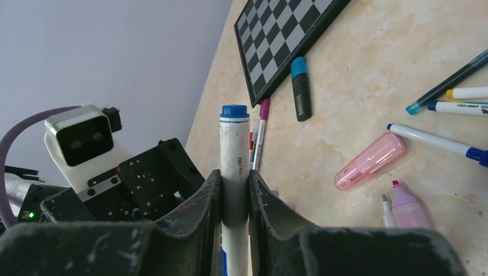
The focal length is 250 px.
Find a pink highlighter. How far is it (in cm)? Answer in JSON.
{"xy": [387, 149], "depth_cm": 24.1}
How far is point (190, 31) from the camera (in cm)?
82.2
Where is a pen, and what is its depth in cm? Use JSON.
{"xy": [444, 84], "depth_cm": 21.5}
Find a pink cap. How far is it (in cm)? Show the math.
Pixel: (265, 103)
Edge pixels: (262, 119), (266, 99)
Apparent span = sqrt((266 - 262)^2 + (119 - 99)^2) = 20 px
Actual span: about 3.8 cm
Depth = focal length * actual span / apparent span = 250 * 3.8 / 20 = 47.5 cm
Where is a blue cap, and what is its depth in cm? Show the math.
Pixel: (232, 111)
Edge pixels: (222, 111), (246, 111)
Apparent span = 246 - 222 = 24 px
Actual span: about 1.2 cm
Depth = focal length * actual span / apparent span = 250 * 1.2 / 24 = 12.5 cm
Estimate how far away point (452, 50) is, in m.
0.22
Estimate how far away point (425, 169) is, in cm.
22.1
